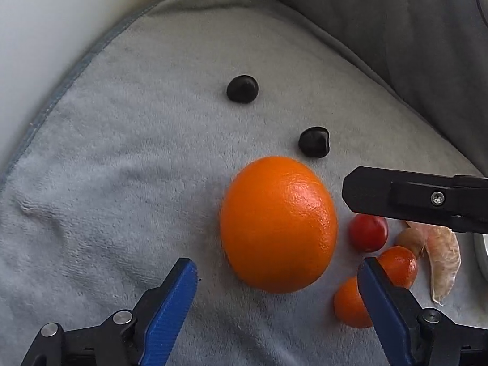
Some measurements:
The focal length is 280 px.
Operator: Should a rope on the red cherry tomato located at (367, 231) be pulled rightwards to centre it in the frame?
Robot: no
Operator: If I push the red cherry tomato located at (367, 231) from its right side, will it move away from the centre or toward the centre of the photo?
Robot: toward the centre
